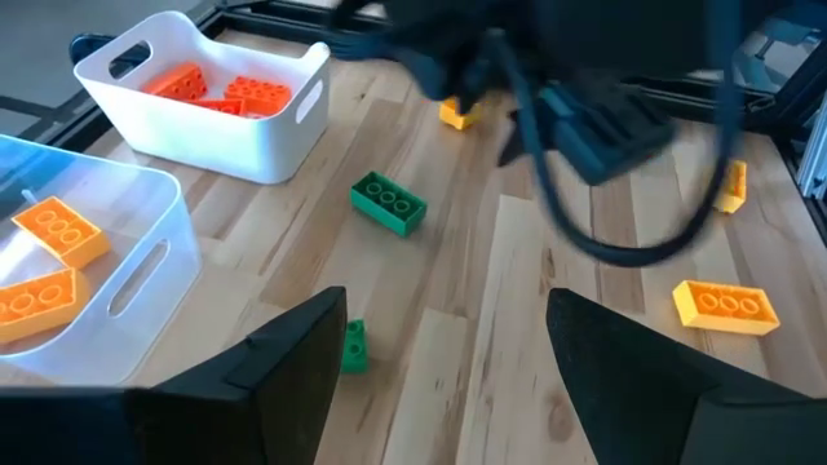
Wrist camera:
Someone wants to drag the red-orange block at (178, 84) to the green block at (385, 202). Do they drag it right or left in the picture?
Right
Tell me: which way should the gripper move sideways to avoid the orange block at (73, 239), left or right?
Right
